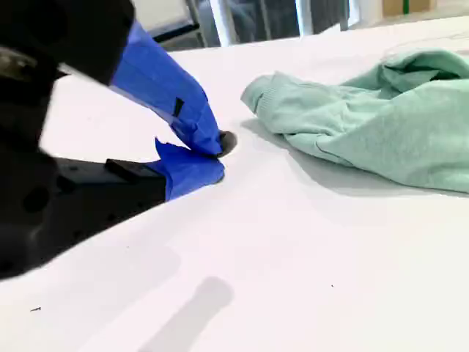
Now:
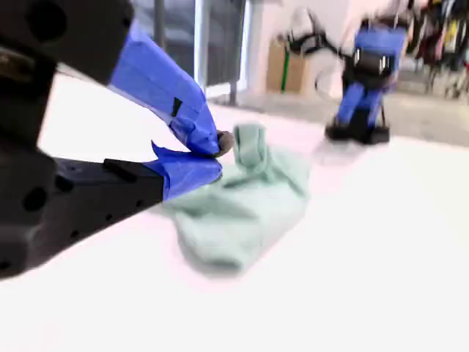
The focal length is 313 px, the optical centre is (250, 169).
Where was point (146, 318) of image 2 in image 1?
[280, 318]
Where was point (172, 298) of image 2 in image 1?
[310, 294]
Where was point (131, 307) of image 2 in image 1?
[260, 301]
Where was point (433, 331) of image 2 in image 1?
out of view
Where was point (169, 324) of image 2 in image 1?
[311, 331]
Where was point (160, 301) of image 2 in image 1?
[295, 296]
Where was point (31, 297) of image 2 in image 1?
[159, 280]
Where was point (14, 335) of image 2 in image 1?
[141, 323]
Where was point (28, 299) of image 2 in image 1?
[156, 283]
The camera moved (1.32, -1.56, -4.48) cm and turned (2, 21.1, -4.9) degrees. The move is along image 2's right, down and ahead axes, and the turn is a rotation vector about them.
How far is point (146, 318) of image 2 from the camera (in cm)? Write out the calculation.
Match in image 1: (280, 318)
Lens distortion: too large to triangulate
Estimated depth ≈ 15.9 cm
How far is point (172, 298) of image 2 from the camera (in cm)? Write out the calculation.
Match in image 1: (310, 294)
Lens distortion: too large to triangulate
Estimated depth ≈ 16.9 cm
